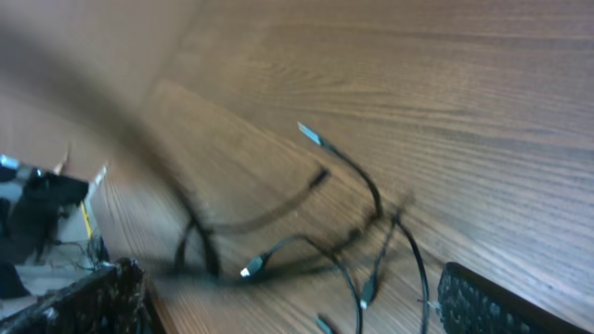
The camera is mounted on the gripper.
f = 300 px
Operator: need to line up on the small plug at (369, 287), how much each way
Measure in centimetres. A rough figure will do.
Robot: Right by 8 centimetres, then down by 18 centimetres.
Operator: Along the tool's pointing axis, how far past the tip is the small plug at (369, 287)? Measure in centimetres. A rough figure will do.
Robot: 17 centimetres.
